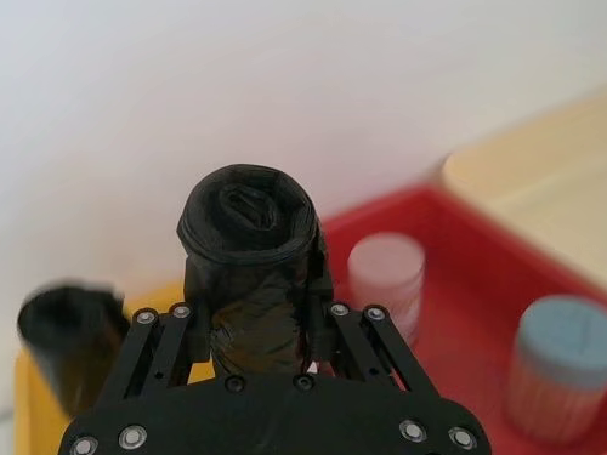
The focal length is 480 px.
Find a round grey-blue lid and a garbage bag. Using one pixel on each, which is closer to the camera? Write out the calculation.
Round grey-blue lid: pixel (574, 342), depth ≈ 25.5 cm
Garbage bag: pixel (250, 235), depth ≈ 15.3 cm
Comparison: 15.3 < 25.5
Closer to the camera: garbage bag
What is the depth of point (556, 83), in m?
0.462
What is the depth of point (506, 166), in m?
0.485
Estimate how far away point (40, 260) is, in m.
0.316
